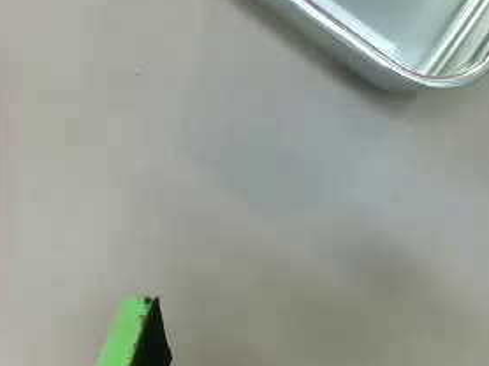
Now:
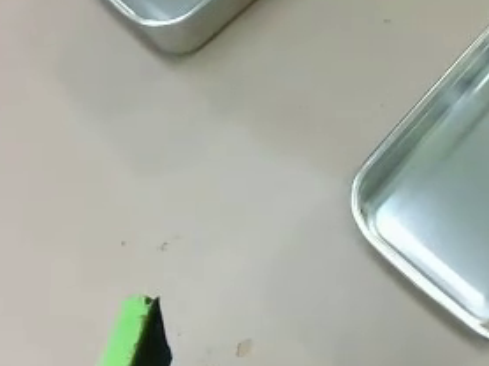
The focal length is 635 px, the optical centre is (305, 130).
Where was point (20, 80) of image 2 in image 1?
[117, 157]
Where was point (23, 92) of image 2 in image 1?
[131, 180]
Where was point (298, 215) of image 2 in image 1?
out of view
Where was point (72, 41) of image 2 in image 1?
[201, 75]
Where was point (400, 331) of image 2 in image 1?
out of view
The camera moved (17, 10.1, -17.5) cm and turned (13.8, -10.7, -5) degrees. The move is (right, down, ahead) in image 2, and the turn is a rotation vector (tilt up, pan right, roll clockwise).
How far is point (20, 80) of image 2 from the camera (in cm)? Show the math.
In image 1: (117, 157)
Lens distortion: too large to triangulate
Depth by eye ~ 41.9 cm
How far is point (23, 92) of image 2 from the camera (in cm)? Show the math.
In image 1: (131, 180)
Lens distortion: too large to triangulate
Depth by eye ~ 41.6 cm
